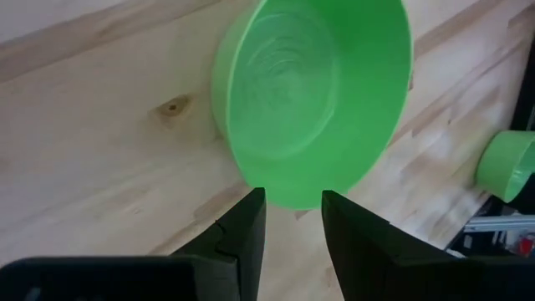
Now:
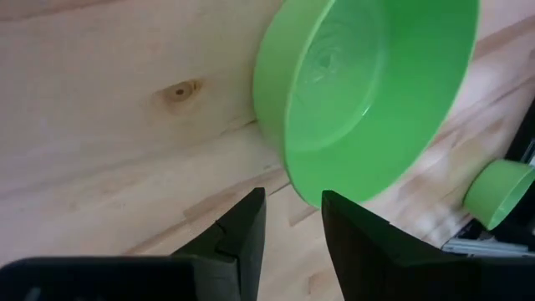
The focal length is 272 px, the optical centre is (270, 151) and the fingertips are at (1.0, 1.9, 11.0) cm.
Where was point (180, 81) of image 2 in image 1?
[171, 98]
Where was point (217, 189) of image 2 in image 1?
[219, 190]
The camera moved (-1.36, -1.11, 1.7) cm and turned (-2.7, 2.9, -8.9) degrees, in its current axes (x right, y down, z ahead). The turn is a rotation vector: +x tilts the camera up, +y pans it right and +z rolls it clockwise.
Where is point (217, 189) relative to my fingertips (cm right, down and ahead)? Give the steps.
Same point in image 1: (219, 190)
Lens distortion: small
Without the rotation = (219, 190) rotated by (2.7, -2.9, 8.9) degrees = (200, 168)
Shift in y = 168 − 189 = -21 px
Pixels from centre = 168 − 151 = 17 px
Depth = (focal length × move down − pixels from centre × move ahead) ÷ shift = (272 × (-1.11) − 17 × 1.7) ÷ (-21) = (-301.92 − 28.9) ÷ (-21) = -330.82 ÷ (-21) = 15.8 cm
Right of the camera = (x − centre x) × depth ÷ focal length = (217 − 270) × 15.8 ÷ 272 = -3.1 cm
Down from the camera = (y − centre y) × depth ÷ focal length = (189 − 151) × 15.8 ÷ 272 = 2.2 cm
From the fingertips = (right, down, depth) − fingertips = (-3.1, 2.2, 15.8) − (1.0, 1.9, 11.0) = (-4.1, 0.3, 4.8) cm
Is that point where the fingertips would close? no
